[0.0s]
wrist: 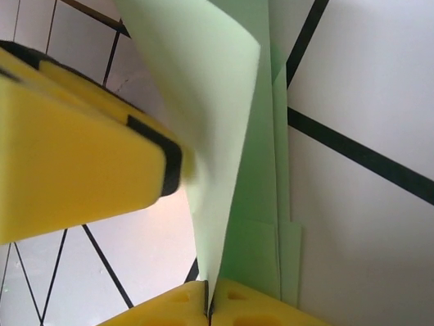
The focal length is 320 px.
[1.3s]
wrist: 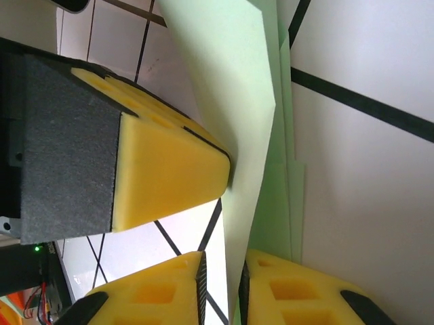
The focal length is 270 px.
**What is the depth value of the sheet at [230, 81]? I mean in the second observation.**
~9.9 cm

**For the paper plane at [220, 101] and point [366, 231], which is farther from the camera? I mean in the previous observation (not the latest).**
The paper plane at [220, 101]

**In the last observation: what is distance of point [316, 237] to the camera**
~8.2 cm

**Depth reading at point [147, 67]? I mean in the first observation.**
~13.2 cm

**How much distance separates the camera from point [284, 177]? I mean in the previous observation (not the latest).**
~8.5 cm

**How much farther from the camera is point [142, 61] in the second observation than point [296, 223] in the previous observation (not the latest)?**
7.7 cm

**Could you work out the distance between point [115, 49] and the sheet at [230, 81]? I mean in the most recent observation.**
~12.9 cm

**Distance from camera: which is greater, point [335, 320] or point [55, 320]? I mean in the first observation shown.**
Point [55, 320]

